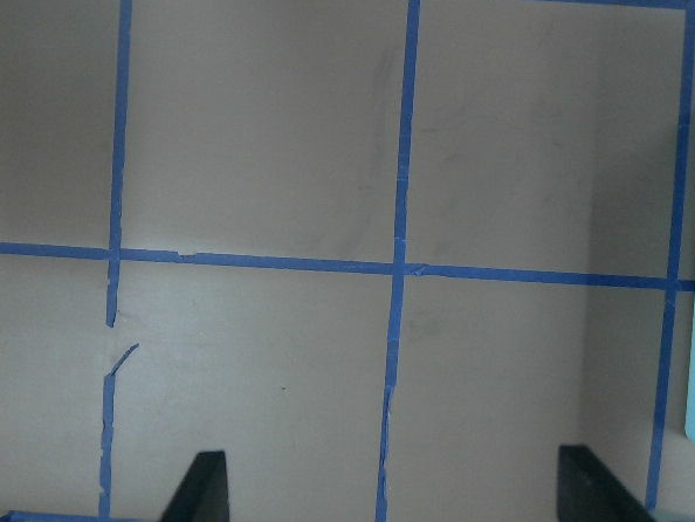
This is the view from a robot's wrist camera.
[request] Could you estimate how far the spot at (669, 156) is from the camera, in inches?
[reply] Around 18.3 in
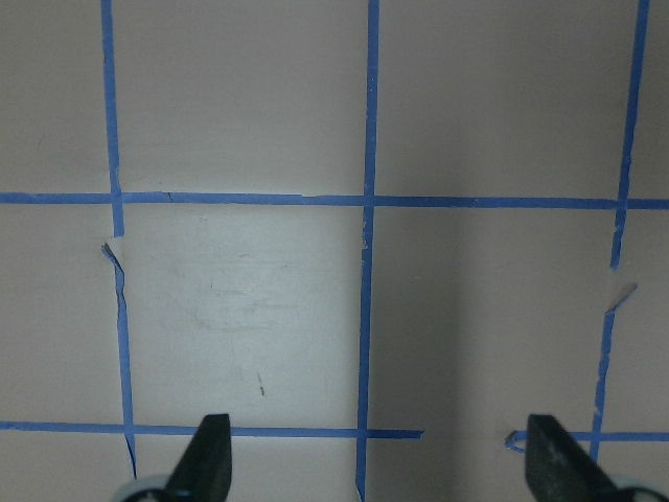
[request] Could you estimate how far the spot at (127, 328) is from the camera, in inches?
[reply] Around 19.1 in
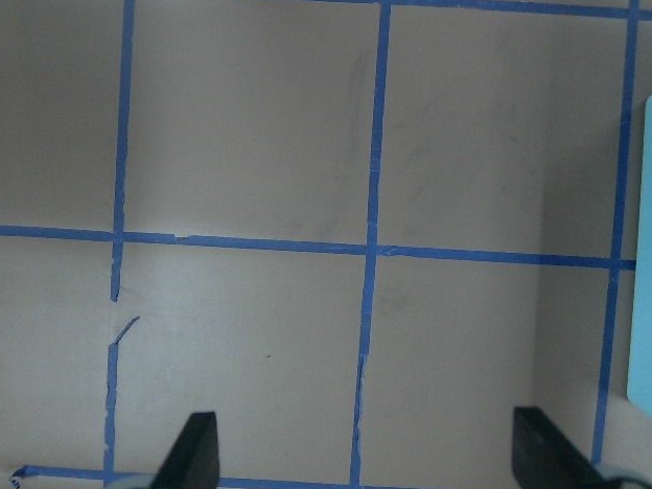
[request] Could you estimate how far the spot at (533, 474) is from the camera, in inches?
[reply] Around 5.1 in
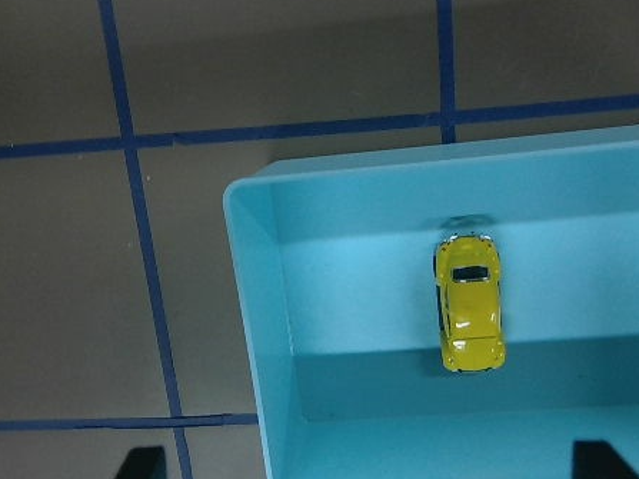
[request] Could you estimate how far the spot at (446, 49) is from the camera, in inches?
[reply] Around 18.2 in
